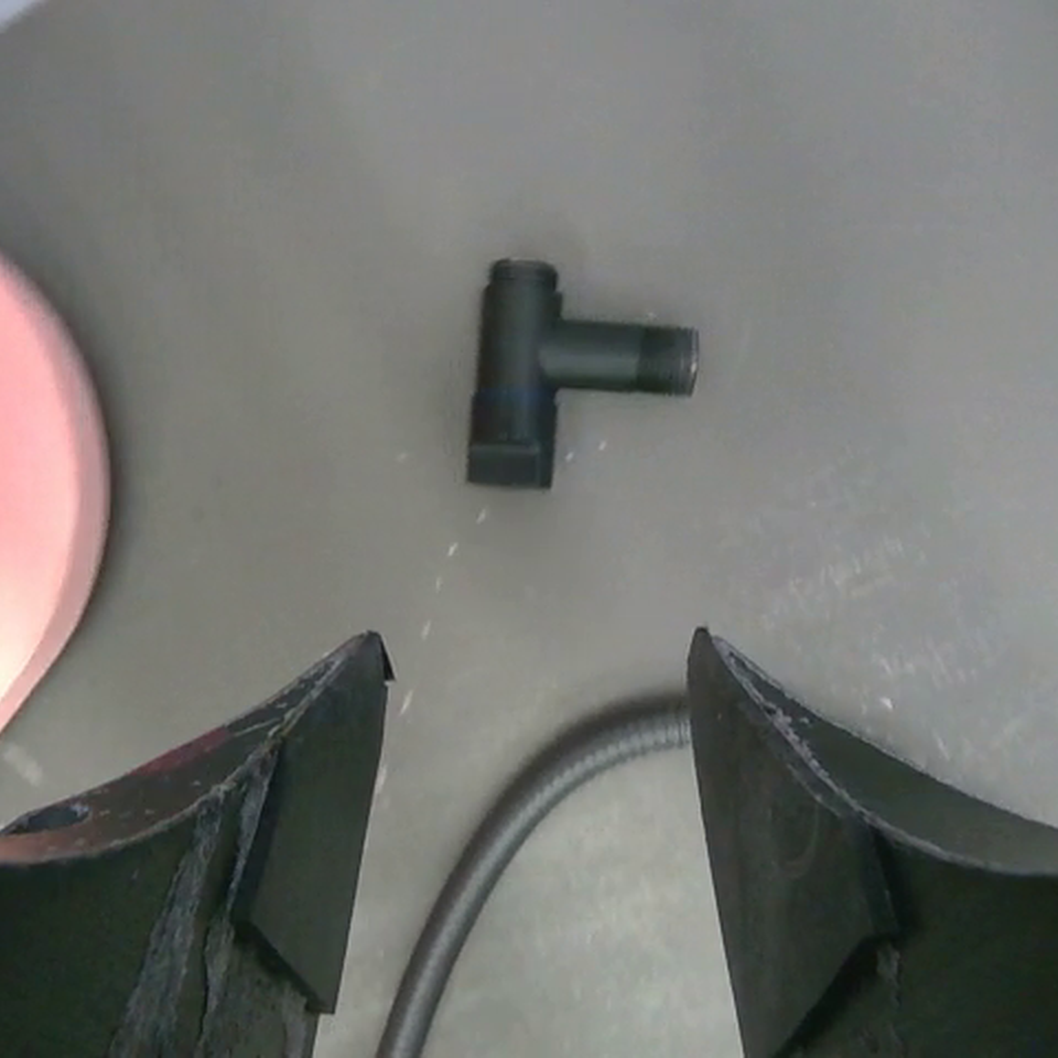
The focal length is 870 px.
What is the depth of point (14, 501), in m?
0.246
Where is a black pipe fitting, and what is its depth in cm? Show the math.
Pixel: (538, 353)
Edge pixels: (480, 369), (690, 390)
Size in the image = √((690 − 480)² + (390 − 369)²) = 211 px
Real size ≈ 6.0 cm
Distance from the camera = focal length × real size ÷ size in the image = 870 × 6.0 ÷ 211 = 24.7 cm
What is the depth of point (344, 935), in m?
0.122
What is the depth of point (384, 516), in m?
0.269
